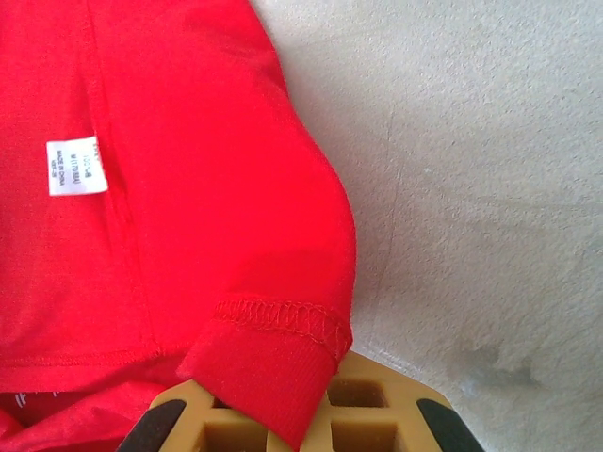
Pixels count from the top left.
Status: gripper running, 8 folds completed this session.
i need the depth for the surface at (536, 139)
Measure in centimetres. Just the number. 9.9
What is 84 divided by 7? 12
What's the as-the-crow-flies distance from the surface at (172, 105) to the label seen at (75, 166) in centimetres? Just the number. 6.3
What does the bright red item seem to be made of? Fabric
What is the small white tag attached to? The red garment
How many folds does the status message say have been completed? The status message says 8 folds have been completed.
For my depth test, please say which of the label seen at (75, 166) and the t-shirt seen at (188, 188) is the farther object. label
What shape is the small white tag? Roughly rectangular
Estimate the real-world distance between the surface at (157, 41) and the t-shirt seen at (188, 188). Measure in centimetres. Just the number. 7.0
